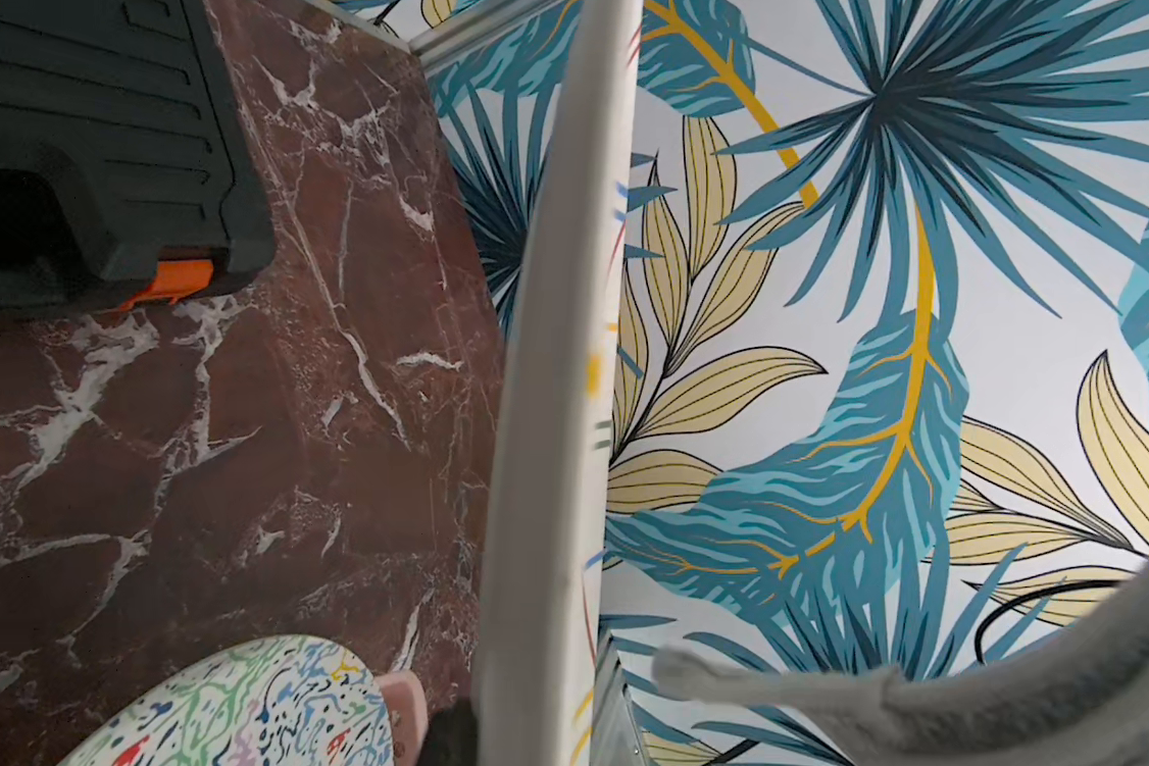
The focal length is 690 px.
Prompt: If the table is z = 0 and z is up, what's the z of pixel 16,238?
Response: 1.7 inches

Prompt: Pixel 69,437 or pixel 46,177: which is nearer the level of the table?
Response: pixel 69,437

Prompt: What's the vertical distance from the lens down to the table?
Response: 12.8 inches

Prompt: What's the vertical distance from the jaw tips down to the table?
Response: 10.7 inches

